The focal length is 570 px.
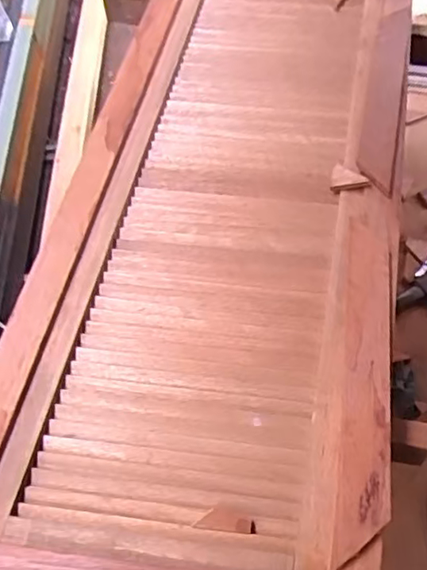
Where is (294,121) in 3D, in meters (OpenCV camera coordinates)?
(0.167, -0.312, 1.222)

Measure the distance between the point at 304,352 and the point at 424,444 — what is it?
0.23m

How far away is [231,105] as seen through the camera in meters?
1.25

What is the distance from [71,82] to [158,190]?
1.80m

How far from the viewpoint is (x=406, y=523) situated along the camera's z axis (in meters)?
1.12

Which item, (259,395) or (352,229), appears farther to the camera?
(352,229)

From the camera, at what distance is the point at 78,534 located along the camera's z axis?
696 millimetres

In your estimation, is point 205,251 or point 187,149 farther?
point 187,149

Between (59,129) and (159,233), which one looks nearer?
(159,233)

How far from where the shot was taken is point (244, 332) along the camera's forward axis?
35.50 inches

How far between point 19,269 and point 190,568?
5.571ft

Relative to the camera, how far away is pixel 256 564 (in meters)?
0.65

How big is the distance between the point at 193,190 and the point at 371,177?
0.32 m

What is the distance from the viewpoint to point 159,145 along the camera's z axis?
117.5cm

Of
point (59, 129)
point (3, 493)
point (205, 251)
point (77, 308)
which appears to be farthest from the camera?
point (59, 129)

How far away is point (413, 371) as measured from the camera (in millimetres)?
1362

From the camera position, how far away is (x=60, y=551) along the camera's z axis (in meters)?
0.67

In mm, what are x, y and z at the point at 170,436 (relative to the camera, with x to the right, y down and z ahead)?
(-61, 216, 791)

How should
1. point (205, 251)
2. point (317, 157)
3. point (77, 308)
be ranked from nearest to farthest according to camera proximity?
point (77, 308)
point (205, 251)
point (317, 157)

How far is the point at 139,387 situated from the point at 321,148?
2.011ft

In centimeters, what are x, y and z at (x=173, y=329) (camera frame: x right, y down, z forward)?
(-6.0, 7.5, 90.7)

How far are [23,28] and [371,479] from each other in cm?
248.5

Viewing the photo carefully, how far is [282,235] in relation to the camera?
1032mm
